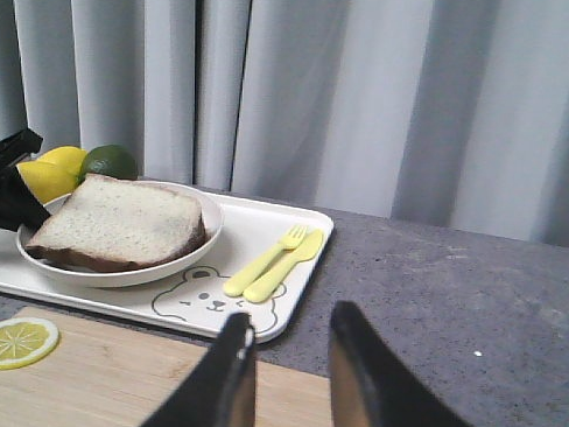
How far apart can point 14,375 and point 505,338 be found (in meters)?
0.391

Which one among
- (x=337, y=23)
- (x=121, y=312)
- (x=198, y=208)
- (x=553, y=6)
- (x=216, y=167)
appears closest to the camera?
(x=121, y=312)

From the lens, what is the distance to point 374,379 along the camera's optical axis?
0.274 feet

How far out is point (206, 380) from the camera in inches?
3.37

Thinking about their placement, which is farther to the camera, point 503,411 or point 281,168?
point 281,168

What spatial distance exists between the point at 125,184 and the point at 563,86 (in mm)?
486

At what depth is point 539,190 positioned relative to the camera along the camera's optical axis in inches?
26.70

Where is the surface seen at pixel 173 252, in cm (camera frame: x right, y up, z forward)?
(-10.1, -3.5, 52.3)

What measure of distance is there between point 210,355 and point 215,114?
666 millimetres

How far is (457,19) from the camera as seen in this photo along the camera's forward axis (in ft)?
2.131

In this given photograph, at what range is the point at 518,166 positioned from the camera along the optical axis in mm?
691

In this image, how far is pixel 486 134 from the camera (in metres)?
0.708

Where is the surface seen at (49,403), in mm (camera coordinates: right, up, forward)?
(-153, -123, 383)

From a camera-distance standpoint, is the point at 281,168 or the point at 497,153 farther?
the point at 281,168

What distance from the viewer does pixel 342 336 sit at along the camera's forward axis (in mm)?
98

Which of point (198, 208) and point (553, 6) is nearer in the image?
point (198, 208)

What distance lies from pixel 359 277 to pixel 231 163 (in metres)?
0.269

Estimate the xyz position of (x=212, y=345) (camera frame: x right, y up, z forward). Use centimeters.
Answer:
(-1.2, -2.2, 9.5)

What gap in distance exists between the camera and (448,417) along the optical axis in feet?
0.244

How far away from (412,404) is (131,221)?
1.650 ft

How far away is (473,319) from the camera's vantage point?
0.531 m

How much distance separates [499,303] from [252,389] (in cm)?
50.9

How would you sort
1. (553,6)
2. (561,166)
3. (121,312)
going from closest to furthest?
1. (121,312)
2. (553,6)
3. (561,166)
